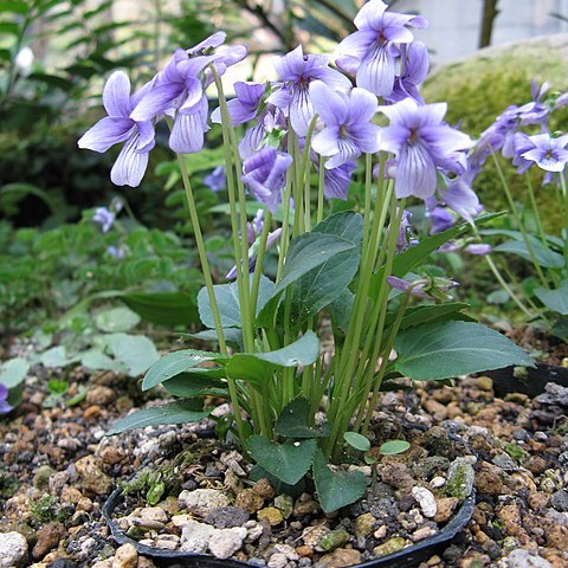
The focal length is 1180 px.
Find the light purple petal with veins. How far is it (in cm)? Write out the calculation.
Pixel: (107, 134)
Opposite edges: (78, 146), (133, 122)
Apparent size = sqrt((133 - 78)^2 + (146 - 122)^2) = 60 px
Physical size: about 1.1 cm
Distance from the camera = focal length * physical size / apparent size = 1180 * 1.1 / 60 = 21.6 cm
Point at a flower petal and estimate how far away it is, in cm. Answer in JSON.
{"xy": [415, 173], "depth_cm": 20.3}
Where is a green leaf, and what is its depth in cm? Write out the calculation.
Pixel: (454, 350)
Opposite edges: (397, 352), (530, 357)
Apparent size = sqrt((530 - 397)^2 + (357 - 352)^2) = 133 px
Physical size: about 2.6 cm
Distance from the camera = focal length * physical size / apparent size = 1180 * 2.6 / 133 = 23.1 cm
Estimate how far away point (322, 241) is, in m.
0.222
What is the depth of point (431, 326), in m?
0.243
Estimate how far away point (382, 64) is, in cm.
21.4
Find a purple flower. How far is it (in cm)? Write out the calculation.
Pixel: (187, 91)
Opposite edges: (169, 146), (219, 32)
Apparent size = sqrt((219 - 169)^2 + (146 - 32)^2) = 124 px
Physical size: about 2.2 cm
Distance from the camera = focal length * physical size / apparent size = 1180 * 2.2 / 124 = 20.9 cm
